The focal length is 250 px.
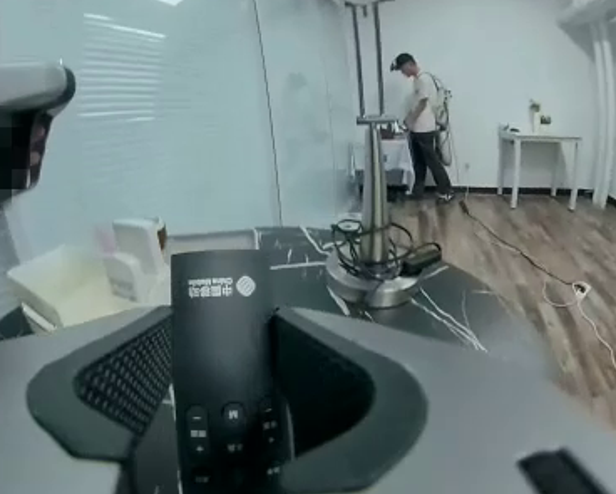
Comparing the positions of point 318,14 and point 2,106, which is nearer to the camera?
point 2,106

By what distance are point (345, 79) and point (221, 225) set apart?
2513 millimetres

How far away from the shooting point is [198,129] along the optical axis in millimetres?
720

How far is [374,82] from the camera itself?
2884 mm

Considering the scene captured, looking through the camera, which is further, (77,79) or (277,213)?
(277,213)

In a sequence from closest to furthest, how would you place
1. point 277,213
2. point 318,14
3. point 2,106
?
point 2,106, point 277,213, point 318,14

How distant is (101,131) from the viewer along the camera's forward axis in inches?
16.62

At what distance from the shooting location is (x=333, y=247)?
1.808 feet

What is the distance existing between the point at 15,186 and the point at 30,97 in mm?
86

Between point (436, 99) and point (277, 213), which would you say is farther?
point (436, 99)

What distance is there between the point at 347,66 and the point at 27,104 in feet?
10.788

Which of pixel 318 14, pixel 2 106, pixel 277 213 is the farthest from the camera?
pixel 318 14

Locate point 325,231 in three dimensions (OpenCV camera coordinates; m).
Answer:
(0.042, -0.035, 0.625)

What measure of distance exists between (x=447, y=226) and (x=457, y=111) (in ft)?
4.970

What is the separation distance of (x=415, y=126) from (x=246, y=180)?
247.4cm

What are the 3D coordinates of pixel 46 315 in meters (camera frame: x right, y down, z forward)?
(-0.295, 0.105, 0.203)

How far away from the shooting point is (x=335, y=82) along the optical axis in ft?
7.029

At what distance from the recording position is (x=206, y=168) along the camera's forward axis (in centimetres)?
79.4

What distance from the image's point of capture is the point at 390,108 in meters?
2.985

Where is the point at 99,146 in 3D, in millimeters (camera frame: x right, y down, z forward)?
(-485, -223, 430)

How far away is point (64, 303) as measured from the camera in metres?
0.190

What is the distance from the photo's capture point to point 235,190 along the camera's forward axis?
966mm

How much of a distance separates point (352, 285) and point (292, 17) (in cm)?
169.7
